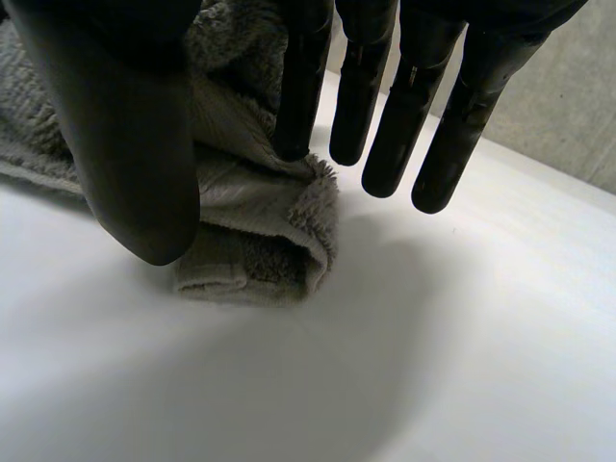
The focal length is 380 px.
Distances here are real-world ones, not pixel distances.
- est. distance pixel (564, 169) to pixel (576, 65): 134 millimetres.
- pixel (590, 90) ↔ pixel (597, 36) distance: 65 millimetres.
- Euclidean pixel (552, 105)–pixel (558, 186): 138 millimetres.
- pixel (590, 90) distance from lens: 483 millimetres.
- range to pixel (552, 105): 514 millimetres.
